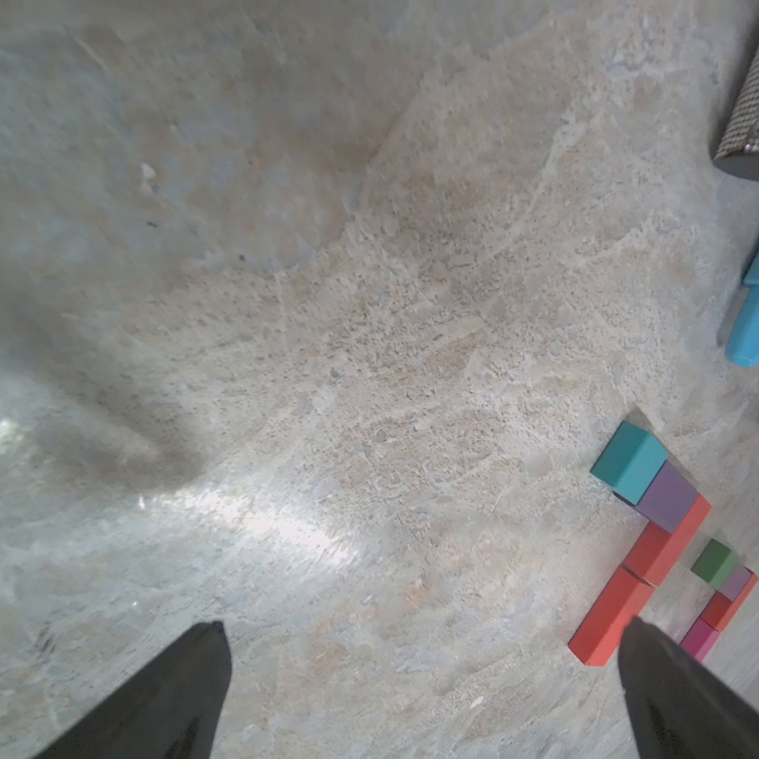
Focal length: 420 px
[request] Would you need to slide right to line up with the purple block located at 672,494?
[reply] Yes.
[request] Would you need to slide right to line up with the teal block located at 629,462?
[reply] Yes.
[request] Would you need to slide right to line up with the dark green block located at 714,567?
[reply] Yes.
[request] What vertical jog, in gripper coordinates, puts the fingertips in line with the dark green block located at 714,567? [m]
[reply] down by 0.167
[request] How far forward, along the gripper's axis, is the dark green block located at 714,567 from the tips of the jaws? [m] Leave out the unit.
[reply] 0.170
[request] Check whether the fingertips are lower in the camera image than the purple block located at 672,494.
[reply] Yes.
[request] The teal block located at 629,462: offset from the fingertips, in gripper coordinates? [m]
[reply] right by 0.095, down by 0.028 and forward by 0.102
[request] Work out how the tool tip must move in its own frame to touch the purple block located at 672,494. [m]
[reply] right by 0.135, down by 0.062 and forward by 0.122
